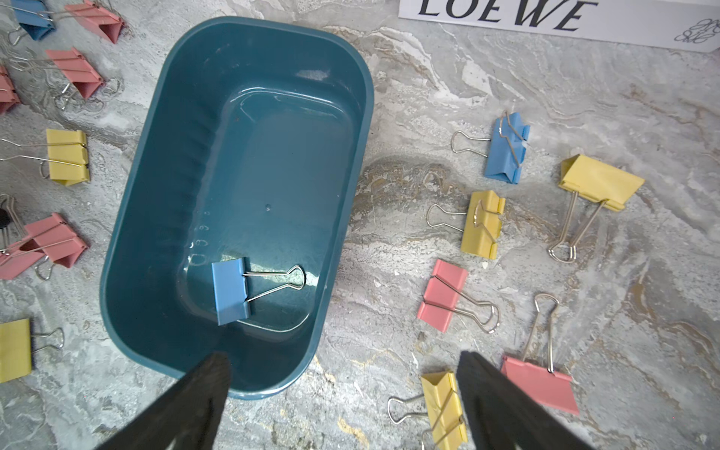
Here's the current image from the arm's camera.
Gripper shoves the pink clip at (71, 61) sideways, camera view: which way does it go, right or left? Left.
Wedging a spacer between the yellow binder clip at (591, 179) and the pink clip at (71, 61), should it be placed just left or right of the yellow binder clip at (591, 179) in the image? Left.
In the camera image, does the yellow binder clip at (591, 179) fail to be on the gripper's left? Yes.
